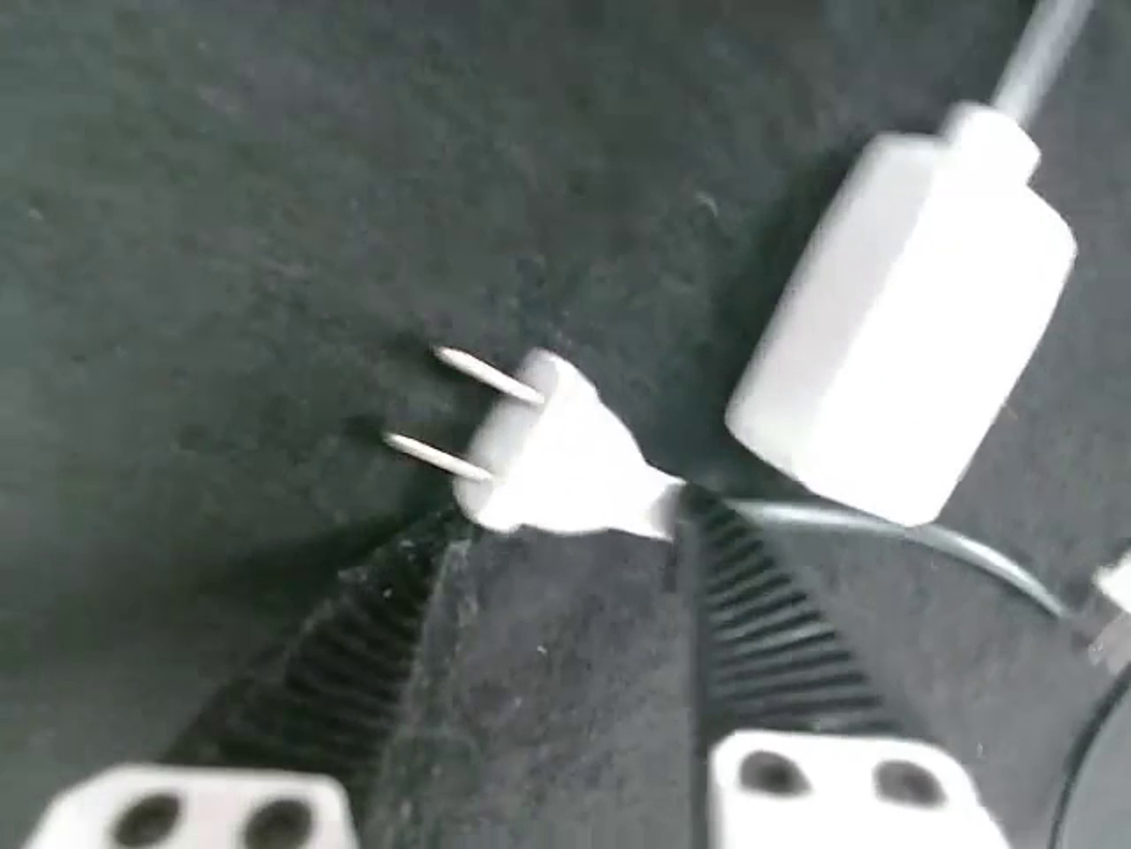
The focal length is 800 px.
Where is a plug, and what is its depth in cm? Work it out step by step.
Pixel: (566, 467)
Endpoints: (477, 524), (597, 397)
Apparent span = √((597 - 477)² + (524 - 397)²) = 175 px
Actual span ≈ 2.4 cm
Depth = focal length × actual span / apparent span = 800 × 2.4 / 175 = 11.0 cm
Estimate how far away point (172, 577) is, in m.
0.105
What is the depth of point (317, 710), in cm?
8.7
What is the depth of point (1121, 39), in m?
0.124
